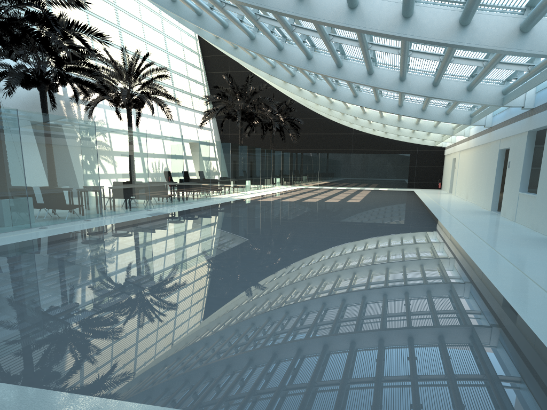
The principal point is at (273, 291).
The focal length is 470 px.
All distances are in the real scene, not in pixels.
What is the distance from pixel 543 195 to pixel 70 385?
39.7 feet

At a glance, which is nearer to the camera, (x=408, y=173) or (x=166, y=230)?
(x=166, y=230)

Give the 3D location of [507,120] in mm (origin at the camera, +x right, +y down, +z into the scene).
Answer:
(8133, -5930, 16170)

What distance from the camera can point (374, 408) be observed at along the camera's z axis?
3.08 meters

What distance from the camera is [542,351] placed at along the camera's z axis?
4113 millimetres

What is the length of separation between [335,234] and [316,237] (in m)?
0.79

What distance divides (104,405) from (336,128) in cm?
3820

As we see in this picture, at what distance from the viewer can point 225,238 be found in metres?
10.2

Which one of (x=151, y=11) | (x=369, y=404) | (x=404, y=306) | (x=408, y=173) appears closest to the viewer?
(x=369, y=404)

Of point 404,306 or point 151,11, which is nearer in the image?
point 404,306

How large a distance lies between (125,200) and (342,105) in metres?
15.6

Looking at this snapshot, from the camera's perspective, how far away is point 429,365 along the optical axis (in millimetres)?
3762

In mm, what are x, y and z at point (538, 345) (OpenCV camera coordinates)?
(2422, 489, 4252)

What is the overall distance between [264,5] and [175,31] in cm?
3050

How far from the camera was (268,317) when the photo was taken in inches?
193

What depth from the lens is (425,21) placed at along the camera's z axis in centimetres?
796

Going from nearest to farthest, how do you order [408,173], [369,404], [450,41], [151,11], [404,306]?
[369,404]
[404,306]
[450,41]
[151,11]
[408,173]

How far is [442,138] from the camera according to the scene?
99.4 feet

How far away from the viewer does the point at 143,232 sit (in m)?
11.0

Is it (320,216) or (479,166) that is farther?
(479,166)

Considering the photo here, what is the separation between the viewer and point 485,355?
3987mm

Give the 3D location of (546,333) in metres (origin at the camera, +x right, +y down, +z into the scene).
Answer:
(2.65, 0.41, 4.53)

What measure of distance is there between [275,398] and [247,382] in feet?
1.04
